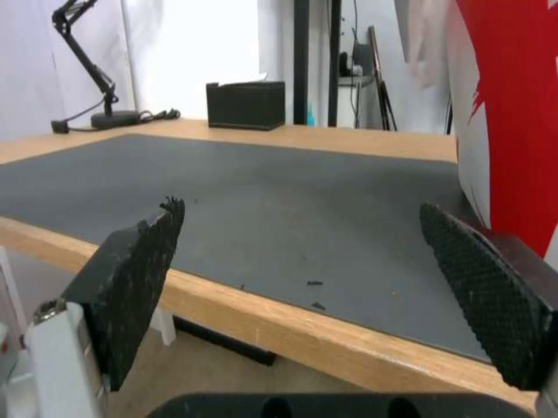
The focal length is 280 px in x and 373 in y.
* **point (421, 121) z-depth:** 113.1 in
* **depth to point (519, 289):** 2.9 in
* **distance camera to point (228, 46):** 35.3 in
* **point (378, 20) depth estimate:** 107.4 in
* **point-to-point distance point (228, 46)–point (519, 289):** 37.3 in
